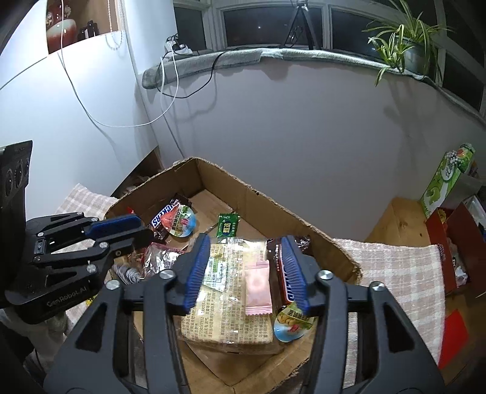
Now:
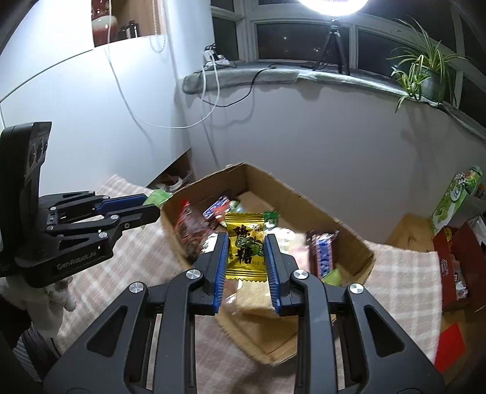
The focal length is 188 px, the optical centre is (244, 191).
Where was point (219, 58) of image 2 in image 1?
[180, 47]
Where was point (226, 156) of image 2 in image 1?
[194, 150]
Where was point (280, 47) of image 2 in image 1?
[250, 34]
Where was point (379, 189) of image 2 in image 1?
[363, 173]
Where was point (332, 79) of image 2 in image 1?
[300, 55]
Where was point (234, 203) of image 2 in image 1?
[182, 208]
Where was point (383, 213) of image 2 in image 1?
[369, 197]
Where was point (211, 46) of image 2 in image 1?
[174, 36]
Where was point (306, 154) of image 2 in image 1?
[278, 140]
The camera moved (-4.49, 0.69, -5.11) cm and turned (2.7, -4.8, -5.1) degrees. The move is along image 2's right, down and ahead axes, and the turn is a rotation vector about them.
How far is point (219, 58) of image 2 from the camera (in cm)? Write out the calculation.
Same point in image 1: (180, 47)
Lens distortion: too large to triangulate
Estimated depth ≈ 64.8 cm
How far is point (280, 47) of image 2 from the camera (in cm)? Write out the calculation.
Same point in image 1: (250, 34)
Lens distortion: too large to triangulate
Estimated depth ≈ 97.2 cm
